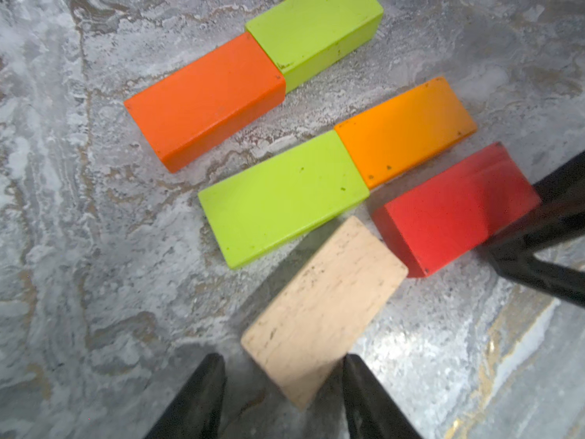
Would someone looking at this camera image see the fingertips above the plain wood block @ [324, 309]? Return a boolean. false
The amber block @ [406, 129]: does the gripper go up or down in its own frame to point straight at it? up
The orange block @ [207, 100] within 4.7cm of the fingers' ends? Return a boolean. false
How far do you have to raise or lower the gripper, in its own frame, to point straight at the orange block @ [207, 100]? up 8.2cm
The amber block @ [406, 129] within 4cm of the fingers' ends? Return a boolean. false
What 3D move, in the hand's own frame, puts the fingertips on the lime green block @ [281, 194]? left 0.1cm, up 5.5cm and forward 2.3cm
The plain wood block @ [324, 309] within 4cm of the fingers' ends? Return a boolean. true
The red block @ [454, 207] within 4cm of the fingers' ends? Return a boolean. false
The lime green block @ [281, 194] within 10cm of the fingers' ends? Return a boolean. true
